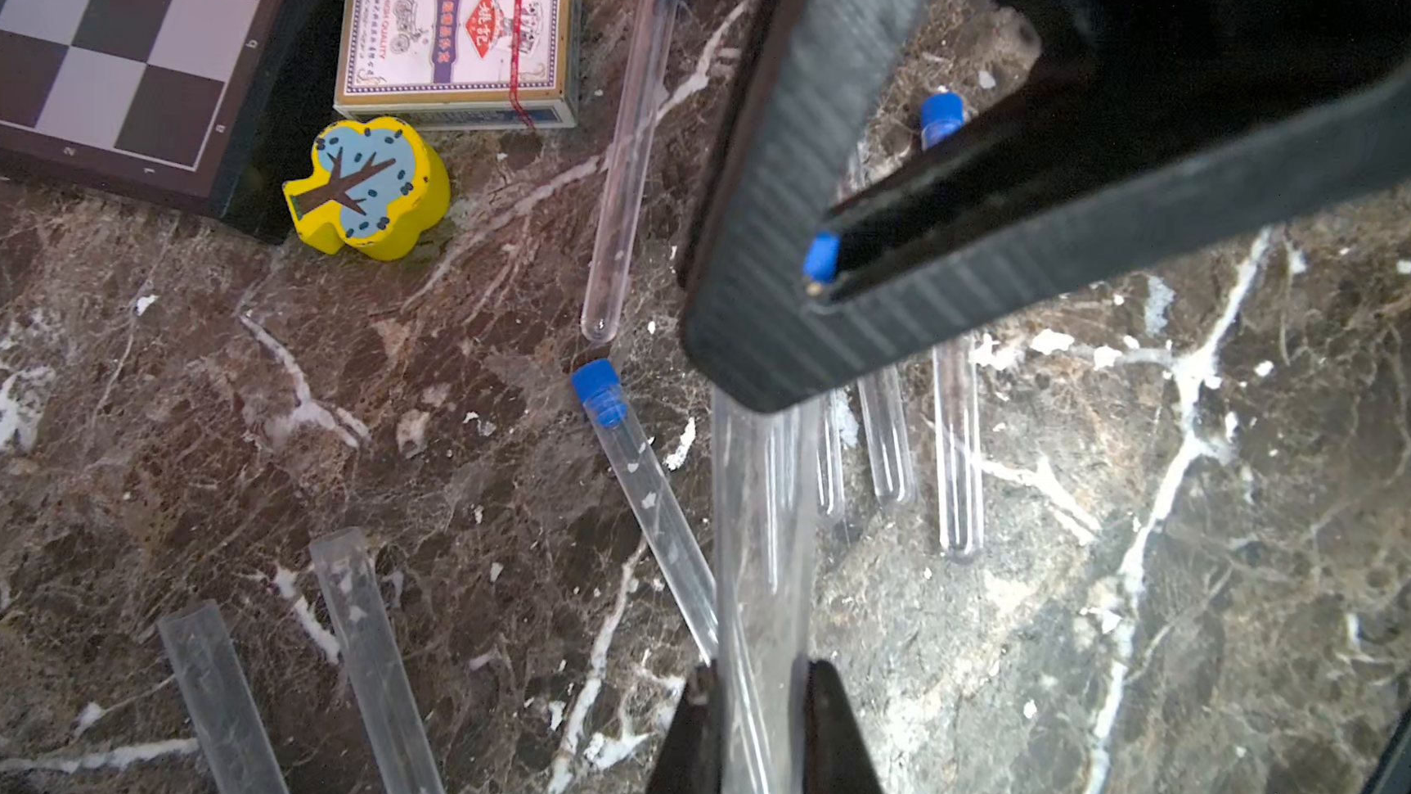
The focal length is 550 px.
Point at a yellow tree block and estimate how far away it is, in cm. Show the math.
Position in the image: (374, 195)
Edges: (312, 246), (419, 136)
Apparent size = √((419 - 312)² + (246 - 136)²) = 153 px
Actual size ≈ 5.6 cm
Depth = focal length · actual size / apparent size = 550 · 5.6 / 153 = 20.1 cm
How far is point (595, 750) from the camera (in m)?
0.19
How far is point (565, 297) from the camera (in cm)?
21.5
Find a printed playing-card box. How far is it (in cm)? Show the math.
Position in the image: (429, 58)
Edges: (341, 42), (577, 39)
Apparent size = √((577 - 341)² + (42 - 39)²) = 236 px
Actual size ≈ 9.1 cm
Depth = focal length · actual size / apparent size = 550 · 9.1 / 236 = 21.2 cm
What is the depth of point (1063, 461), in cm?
20.1
